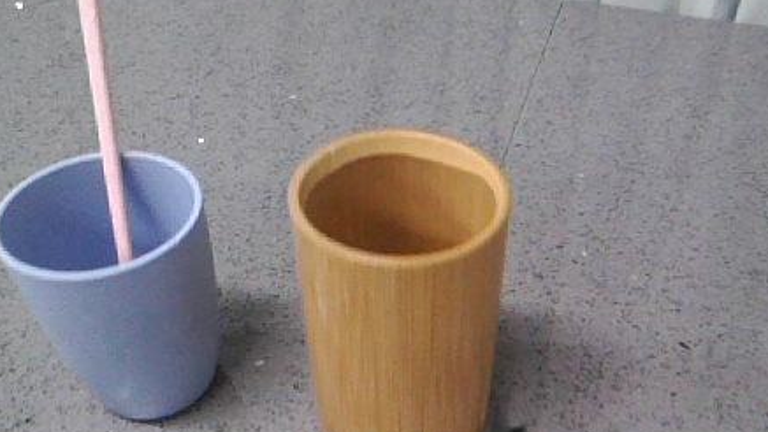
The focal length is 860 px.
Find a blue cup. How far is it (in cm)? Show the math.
Location: (137, 324)
Edge pixels: (63, 162), (204, 391)
Size in the image = √((204 − 63)² + (391 − 162)²) = 269 px
Physical size ≈ 11.6 cm
Depth = focal length × physical size ÷ size in the image = 860 × 11.6 ÷ 269 = 37.1 cm
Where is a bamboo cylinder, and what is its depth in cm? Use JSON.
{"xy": [398, 209], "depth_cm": 35.9}
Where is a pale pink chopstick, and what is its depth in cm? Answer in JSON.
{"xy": [109, 143], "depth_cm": 35.3}
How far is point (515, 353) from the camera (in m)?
0.43
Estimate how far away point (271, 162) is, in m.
0.54
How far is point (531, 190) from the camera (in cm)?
52.6
